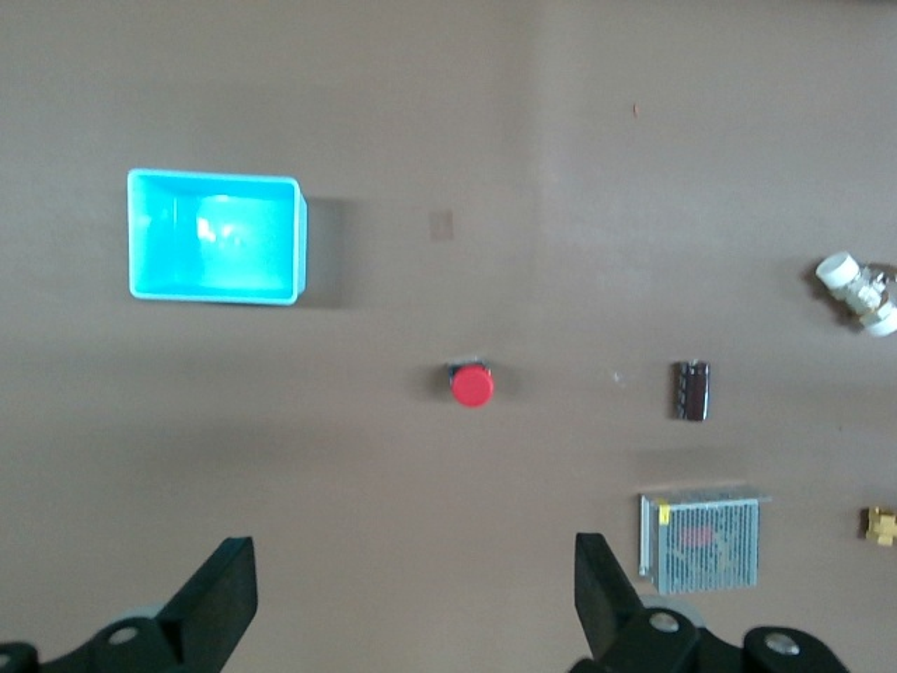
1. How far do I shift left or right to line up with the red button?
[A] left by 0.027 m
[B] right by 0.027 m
[B]
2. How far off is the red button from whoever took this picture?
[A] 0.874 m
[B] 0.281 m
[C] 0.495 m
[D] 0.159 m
[C]
